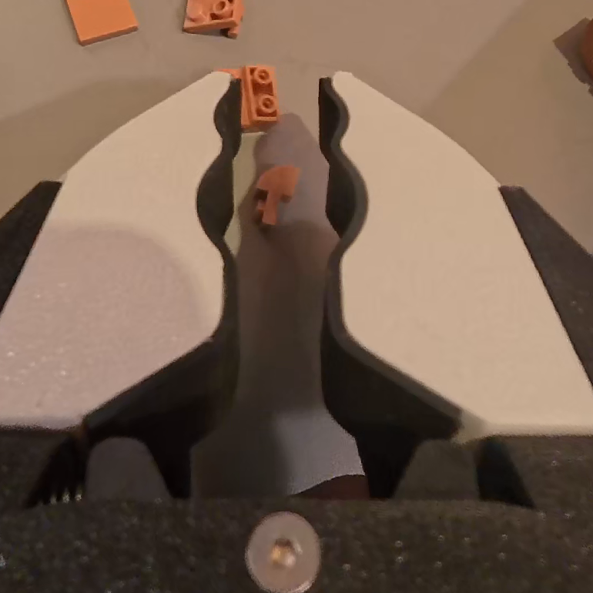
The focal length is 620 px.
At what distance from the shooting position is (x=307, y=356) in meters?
0.16

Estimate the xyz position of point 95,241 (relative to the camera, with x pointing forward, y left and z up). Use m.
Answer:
(0.084, 0.027, 0.008)

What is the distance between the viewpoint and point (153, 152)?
0.10 m

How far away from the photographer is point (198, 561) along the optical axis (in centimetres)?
5.6

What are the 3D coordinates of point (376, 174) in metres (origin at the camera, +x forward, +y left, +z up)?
(0.095, -0.012, 0.020)

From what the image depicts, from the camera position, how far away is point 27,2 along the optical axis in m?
0.15

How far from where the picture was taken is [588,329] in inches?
3.07

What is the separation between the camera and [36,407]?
0.07 meters

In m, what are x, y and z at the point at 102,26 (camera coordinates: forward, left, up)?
(0.153, 0.053, 0.072)

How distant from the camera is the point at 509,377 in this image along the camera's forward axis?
7.3cm

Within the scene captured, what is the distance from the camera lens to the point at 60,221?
8.6 centimetres

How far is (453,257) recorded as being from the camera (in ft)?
0.28
